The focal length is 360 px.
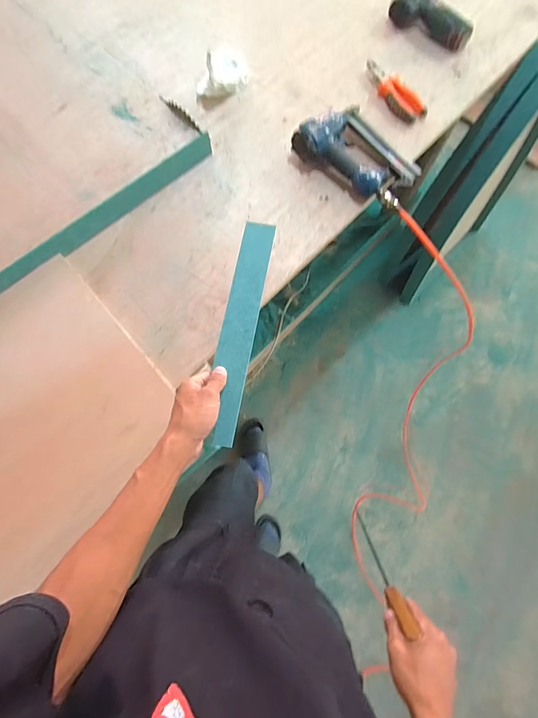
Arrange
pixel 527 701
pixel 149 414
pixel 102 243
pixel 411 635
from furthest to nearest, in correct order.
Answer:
pixel 527 701
pixel 102 243
pixel 149 414
pixel 411 635

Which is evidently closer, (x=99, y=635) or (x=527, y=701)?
(x=99, y=635)

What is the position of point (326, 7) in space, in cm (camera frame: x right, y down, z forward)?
(13.7, -83.3, 86.0)

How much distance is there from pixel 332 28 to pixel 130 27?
0.469m

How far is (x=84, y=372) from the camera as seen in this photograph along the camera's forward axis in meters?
0.633

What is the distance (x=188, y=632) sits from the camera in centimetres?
31.2

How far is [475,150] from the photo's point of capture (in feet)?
3.274

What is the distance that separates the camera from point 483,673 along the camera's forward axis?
1.210 metres

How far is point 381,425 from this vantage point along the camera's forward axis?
1.435 m

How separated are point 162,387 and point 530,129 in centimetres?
139.7

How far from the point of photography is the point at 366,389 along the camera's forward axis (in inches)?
57.55

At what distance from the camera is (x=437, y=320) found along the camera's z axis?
151.6cm

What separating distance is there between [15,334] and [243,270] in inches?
16.75

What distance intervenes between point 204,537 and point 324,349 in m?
1.049

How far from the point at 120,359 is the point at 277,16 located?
881 mm

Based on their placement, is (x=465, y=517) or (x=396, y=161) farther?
(x=465, y=517)

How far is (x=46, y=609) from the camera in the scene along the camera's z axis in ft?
0.987

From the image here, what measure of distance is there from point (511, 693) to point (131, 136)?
6.394ft

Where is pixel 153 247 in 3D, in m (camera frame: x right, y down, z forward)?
(-0.229, -0.221, 0.716)

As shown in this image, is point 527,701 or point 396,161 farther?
point 527,701

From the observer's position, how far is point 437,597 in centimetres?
126.5

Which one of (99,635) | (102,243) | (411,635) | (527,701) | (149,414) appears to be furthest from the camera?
(527,701)

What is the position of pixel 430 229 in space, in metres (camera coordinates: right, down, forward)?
(0.531, -0.427, 1.194)
